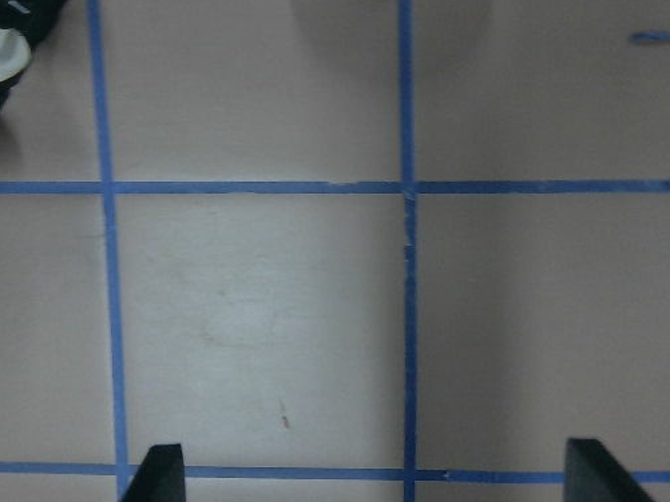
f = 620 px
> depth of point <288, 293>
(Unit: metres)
About 0.497 metres from the camera.
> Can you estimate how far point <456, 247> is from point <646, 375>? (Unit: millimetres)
My estimate is 186 millimetres.
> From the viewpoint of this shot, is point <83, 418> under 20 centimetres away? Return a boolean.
false
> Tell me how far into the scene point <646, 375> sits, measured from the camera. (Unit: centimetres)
It's about 50.7 centimetres away.
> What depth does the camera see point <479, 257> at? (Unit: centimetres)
Its depth is about 49.3 centimetres.
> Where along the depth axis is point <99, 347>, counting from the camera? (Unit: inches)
19.8 inches or so.
